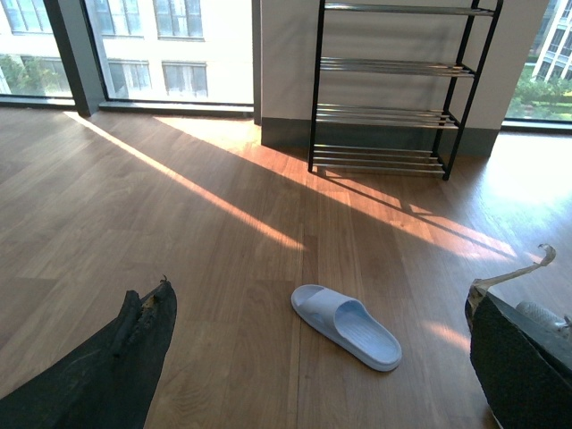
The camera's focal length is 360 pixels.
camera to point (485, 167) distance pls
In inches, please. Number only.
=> 52.5
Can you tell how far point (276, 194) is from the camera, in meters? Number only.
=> 1.109
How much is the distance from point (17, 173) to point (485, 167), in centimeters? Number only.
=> 166.4
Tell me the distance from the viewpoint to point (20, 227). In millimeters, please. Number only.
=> 940
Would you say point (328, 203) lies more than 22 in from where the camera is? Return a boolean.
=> true
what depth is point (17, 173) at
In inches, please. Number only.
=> 46.9
